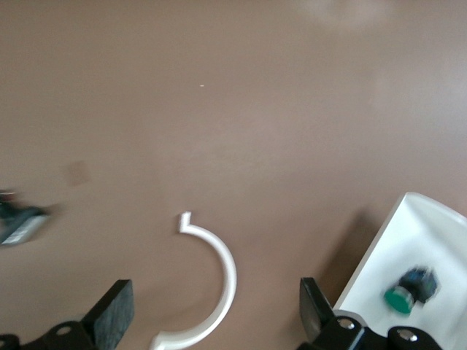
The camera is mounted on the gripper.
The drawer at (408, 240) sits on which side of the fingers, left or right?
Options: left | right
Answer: right
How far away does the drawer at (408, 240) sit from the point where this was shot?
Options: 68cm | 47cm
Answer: 47cm
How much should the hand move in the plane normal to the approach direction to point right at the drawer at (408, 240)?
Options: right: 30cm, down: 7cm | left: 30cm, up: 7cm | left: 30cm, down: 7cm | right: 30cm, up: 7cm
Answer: right: 30cm, down: 7cm
